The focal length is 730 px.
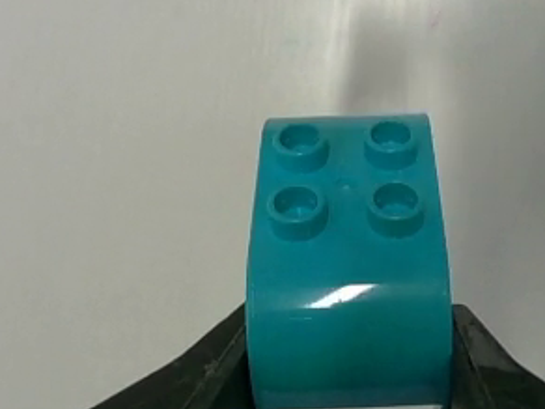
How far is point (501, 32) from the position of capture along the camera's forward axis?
33.4 centimetres

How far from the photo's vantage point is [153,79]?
0.36 meters

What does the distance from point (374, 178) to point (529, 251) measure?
0.23 metres

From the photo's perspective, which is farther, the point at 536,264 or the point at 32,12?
the point at 32,12

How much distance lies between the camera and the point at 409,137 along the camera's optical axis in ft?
0.44

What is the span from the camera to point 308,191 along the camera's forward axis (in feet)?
0.41

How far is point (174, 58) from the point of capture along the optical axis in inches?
14.23

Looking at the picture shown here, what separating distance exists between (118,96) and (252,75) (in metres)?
0.07

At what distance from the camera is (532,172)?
334 millimetres

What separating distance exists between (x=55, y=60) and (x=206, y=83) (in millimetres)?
74

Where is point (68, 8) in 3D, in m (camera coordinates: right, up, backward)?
(-0.096, 0.093, -0.369)

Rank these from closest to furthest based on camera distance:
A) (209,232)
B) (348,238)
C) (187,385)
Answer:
(187,385) < (348,238) < (209,232)

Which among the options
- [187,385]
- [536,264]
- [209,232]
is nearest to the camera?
[187,385]

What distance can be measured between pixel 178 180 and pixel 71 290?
7.7 centimetres

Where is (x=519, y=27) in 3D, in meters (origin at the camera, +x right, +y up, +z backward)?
(0.116, 0.083, -0.333)

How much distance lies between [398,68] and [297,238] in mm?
240

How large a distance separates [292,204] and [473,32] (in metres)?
0.24

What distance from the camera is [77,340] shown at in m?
0.38

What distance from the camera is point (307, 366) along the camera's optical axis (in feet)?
0.38

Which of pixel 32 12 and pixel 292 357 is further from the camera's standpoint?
pixel 32 12

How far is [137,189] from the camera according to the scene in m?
0.37

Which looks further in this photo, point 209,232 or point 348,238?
point 209,232

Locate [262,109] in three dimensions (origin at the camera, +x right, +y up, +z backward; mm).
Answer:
(-4, 45, -355)
